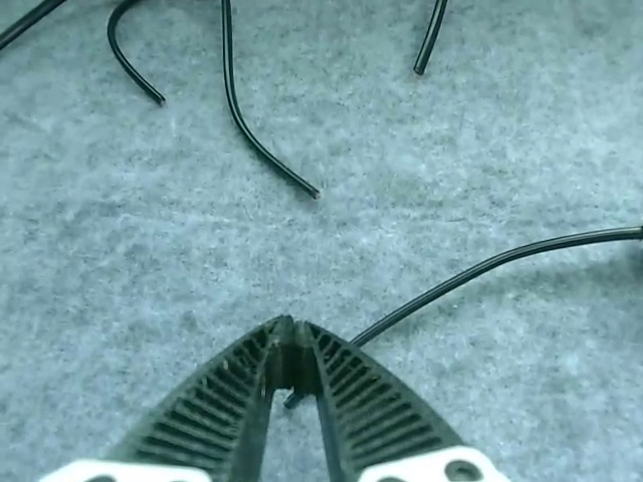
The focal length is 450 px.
Operator: Let me know the depth of the point at [523, 272]. I need it in cm. Roughly is fine.
Robot: roughly 16 centimeters
Operator: how far is the point at [7, 313] from the point at [126, 334] in real life
I need it in cm. Roughly is fine.
Robot: roughly 5 centimeters
Operator: Out of the point at [152, 78] and the point at [28, 451], which is closer in?
Robot: the point at [28, 451]
Operator: Give the depth of the point at [126, 334] relative to the camera. I need it in cm. Roughly is fine.
Robot: roughly 16 centimeters
Operator: Estimate how far from the lens the point at [70, 285] is. I need it in cm. Roughly is fine.
Robot: roughly 17 centimeters
